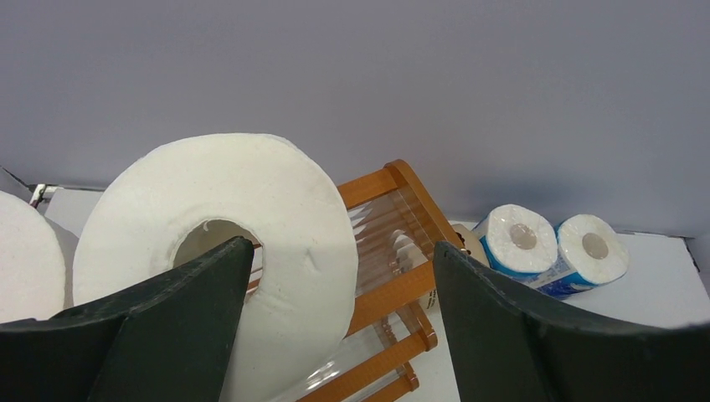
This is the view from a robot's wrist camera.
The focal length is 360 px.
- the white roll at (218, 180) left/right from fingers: 4.6 centimeters left
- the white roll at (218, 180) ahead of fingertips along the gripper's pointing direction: 1.2 centimeters
